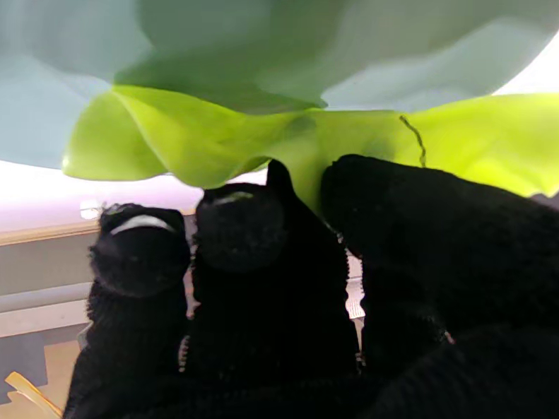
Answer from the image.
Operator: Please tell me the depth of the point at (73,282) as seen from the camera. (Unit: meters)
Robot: About 0.470m.
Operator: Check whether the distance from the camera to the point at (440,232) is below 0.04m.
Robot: no
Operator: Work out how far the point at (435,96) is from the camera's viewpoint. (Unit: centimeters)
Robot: Roughly 14.2cm.
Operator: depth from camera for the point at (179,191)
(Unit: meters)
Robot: 0.351m or so.
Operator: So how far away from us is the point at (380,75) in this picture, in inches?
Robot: The point at (380,75) sits about 4.7in away.
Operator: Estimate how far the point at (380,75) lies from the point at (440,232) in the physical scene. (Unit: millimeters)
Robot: They're about 69mm apart.
